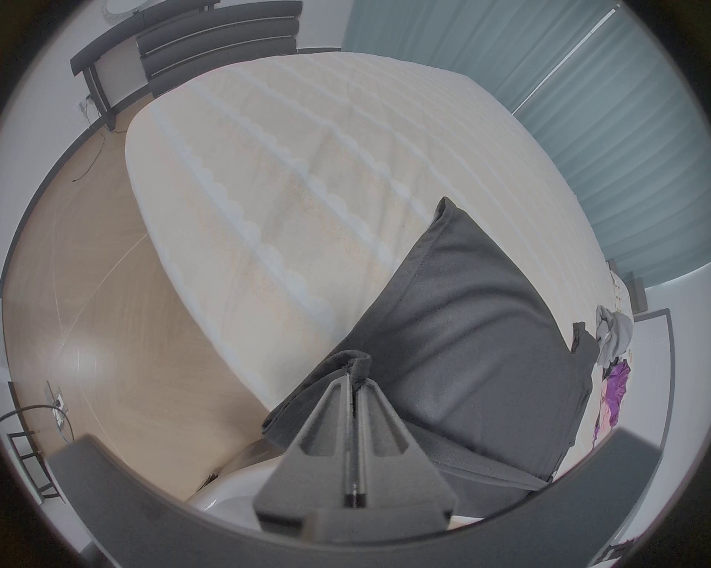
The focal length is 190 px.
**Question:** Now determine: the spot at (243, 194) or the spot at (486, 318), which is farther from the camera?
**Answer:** the spot at (486, 318)

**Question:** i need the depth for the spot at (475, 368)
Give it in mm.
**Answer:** ~159 mm

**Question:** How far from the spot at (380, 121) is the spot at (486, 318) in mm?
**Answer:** ~290 mm

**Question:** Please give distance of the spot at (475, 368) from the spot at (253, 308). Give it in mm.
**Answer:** ~205 mm

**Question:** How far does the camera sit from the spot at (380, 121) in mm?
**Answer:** ~223 mm

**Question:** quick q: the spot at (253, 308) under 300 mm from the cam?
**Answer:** yep

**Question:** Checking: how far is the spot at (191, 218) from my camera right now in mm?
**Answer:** ~134 mm

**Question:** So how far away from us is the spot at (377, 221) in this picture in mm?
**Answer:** ~177 mm

